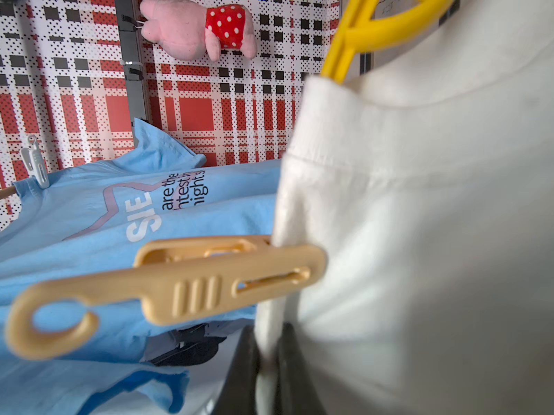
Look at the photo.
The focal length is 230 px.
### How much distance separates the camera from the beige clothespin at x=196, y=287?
Its depth is about 0.061 m.

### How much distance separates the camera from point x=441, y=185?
Its depth is about 0.076 m.

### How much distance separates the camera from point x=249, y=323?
Its depth is about 0.269 m.

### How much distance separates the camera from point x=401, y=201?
Its depth is about 0.077 m.

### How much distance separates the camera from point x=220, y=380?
Its depth is about 0.199 m.

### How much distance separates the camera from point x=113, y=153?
Its depth is about 0.479 m.

